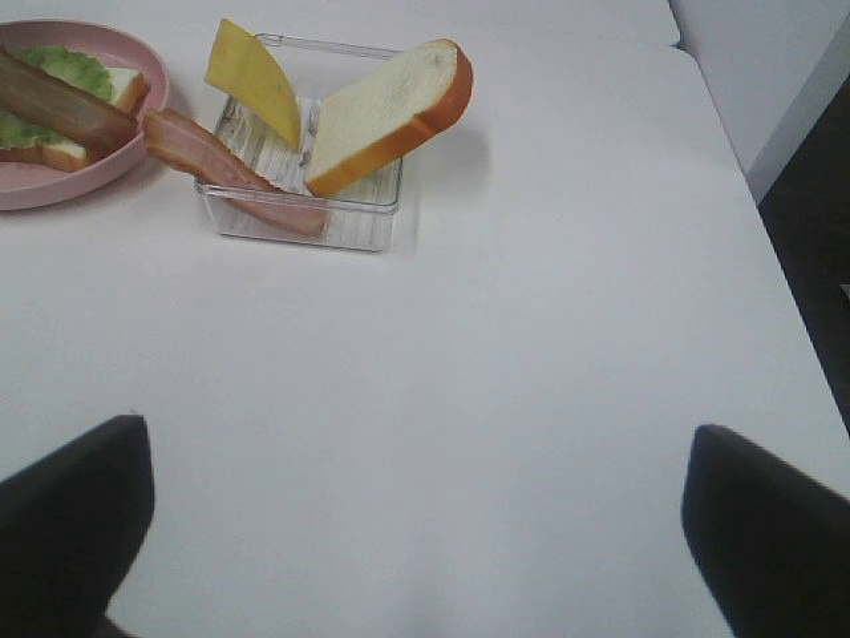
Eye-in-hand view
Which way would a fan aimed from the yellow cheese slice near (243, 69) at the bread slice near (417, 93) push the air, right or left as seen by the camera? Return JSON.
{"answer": "right"}
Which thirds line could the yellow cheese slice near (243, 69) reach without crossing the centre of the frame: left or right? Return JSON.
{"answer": "left"}
